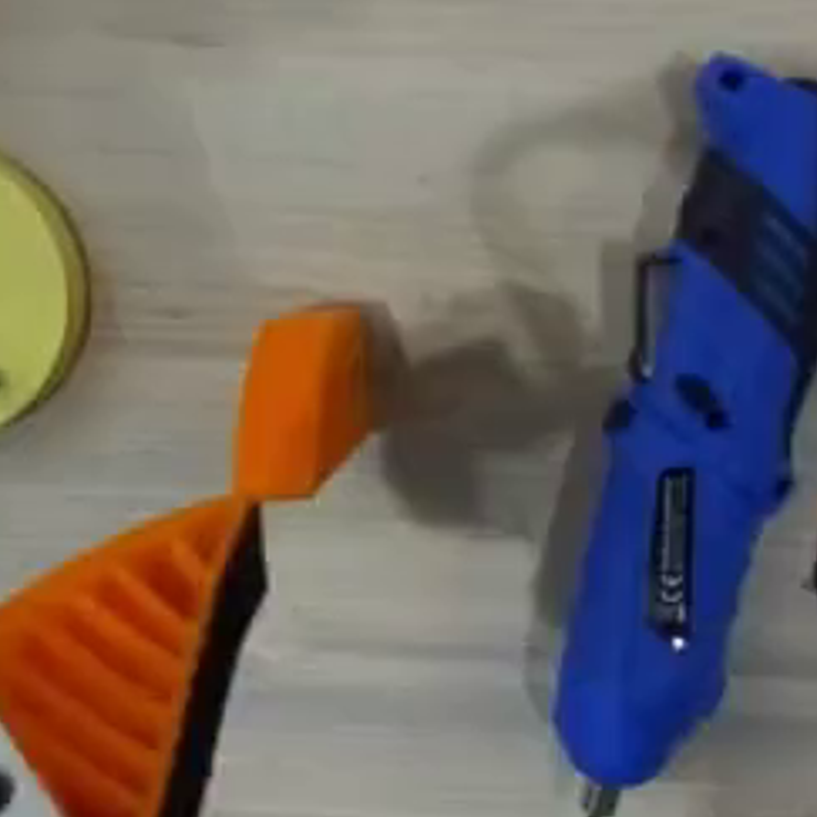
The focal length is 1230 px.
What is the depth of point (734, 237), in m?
0.33
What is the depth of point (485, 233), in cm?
36.3
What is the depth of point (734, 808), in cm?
39.6
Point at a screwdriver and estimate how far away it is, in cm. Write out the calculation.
Pixel: (697, 458)
Opposite edges: (617, 788), (786, 78)
Size in pixels = √((786 − 617)² + (788 − 78)²) = 730 px
Actual size ≈ 20.0 cm
Depth = focal length × actual size ÷ size in pixels = 1230 × 20.0 ÷ 730 = 33.7 cm
